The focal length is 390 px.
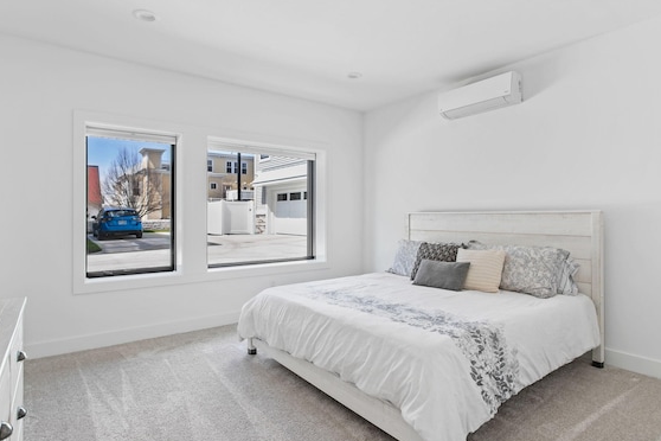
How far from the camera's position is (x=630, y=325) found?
289 cm

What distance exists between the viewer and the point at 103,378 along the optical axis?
8.77ft

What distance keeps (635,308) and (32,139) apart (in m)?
4.74

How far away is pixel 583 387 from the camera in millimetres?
2603

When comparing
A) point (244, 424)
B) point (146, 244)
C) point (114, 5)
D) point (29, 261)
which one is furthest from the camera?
point (146, 244)

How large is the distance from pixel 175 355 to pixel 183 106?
2.27m

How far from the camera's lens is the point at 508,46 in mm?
3141

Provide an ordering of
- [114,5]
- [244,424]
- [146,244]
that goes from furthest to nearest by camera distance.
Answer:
[146,244] → [114,5] → [244,424]

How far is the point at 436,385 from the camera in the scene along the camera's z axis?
1725mm

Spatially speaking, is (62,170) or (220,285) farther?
(220,285)

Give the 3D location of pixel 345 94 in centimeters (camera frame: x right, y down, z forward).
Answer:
(16, -143, 436)

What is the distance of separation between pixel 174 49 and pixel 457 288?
3.00 metres

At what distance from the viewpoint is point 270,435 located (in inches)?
79.6

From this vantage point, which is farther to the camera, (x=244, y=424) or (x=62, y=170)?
(x=62, y=170)

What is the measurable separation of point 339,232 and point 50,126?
10.3 feet

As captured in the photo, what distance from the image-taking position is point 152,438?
200 cm

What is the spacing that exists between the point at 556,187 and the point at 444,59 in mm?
1444

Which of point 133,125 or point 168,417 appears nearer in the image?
point 168,417

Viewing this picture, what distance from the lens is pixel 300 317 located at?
258 cm

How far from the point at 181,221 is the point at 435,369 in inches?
111

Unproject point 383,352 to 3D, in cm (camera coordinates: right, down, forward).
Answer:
(27, 67, 198)

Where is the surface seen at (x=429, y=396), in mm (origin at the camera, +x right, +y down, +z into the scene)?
(431, 768, 1703)

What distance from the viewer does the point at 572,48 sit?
3.12m
